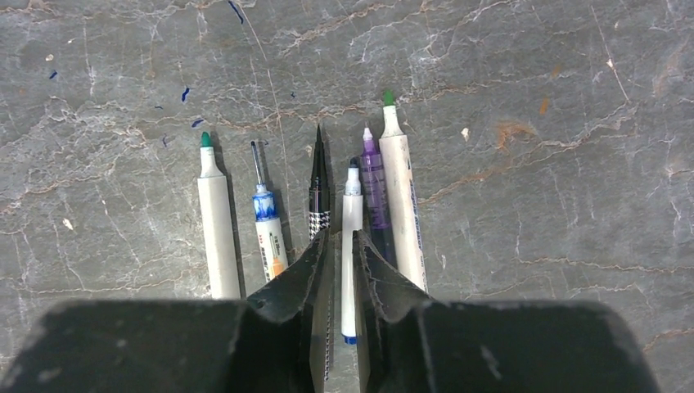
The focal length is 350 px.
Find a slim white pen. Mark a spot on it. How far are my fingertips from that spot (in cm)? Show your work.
Where the fingertips would meet: pixel (341, 237), depth ≈ 15.0 cm
Slim white pen: pixel (352, 220), depth ≈ 16.1 cm
Forward = object depth - fingertip depth = 16.1 - 15.0 = 1.1 cm
Right of the fingertips ≈ 0.5 cm
Down from the fingertips ≈ -0.6 cm
Straight-line distance = √(forward² + right² + down²) = √(1.1² + 0.5² + (-0.6)²) = 1.3 cm
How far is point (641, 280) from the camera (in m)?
0.174
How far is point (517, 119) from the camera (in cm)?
16.3
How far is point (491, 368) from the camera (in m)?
0.031
